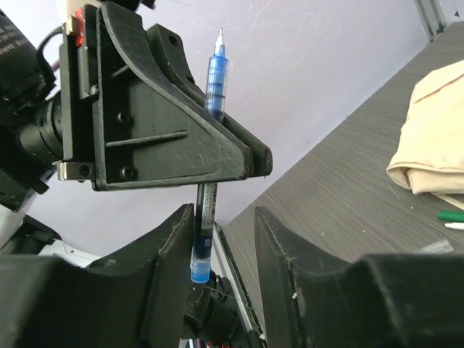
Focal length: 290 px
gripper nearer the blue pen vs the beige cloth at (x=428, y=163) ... blue pen
